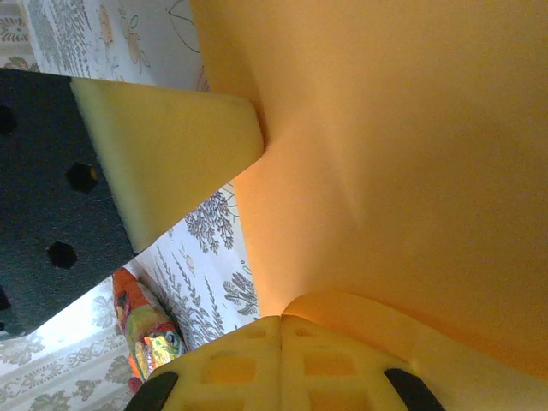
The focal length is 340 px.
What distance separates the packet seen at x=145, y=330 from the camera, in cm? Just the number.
21.6

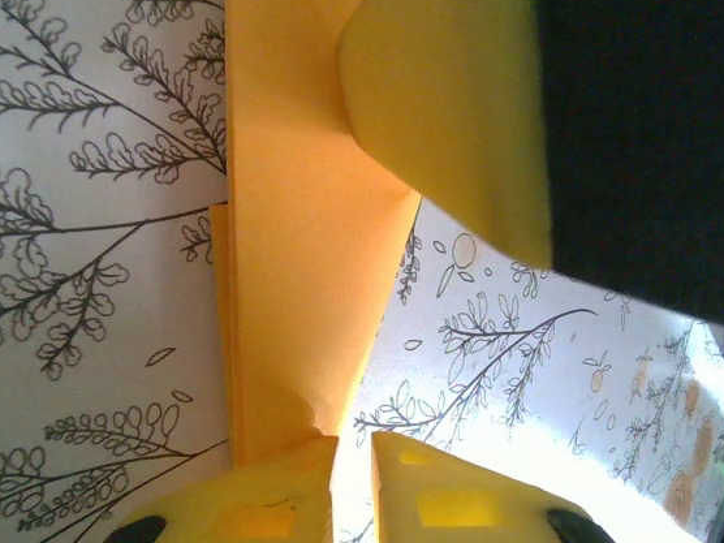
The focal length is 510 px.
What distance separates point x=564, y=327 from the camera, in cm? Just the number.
16.4

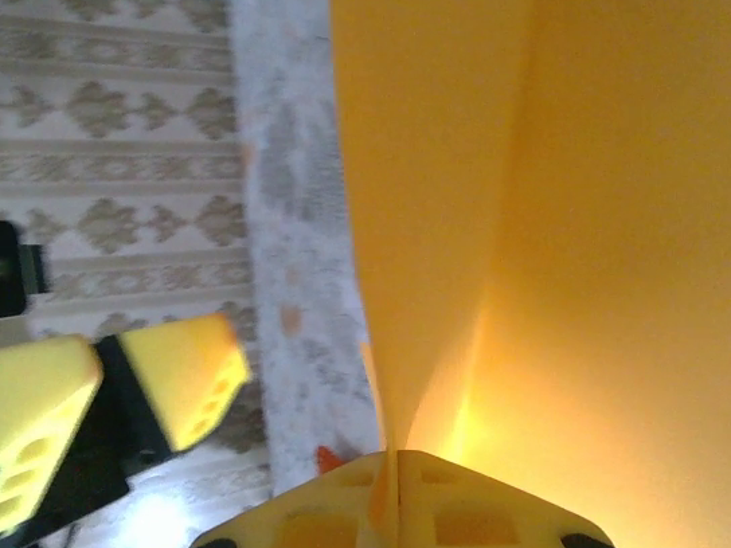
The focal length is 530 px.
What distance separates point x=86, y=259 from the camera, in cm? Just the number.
65.0

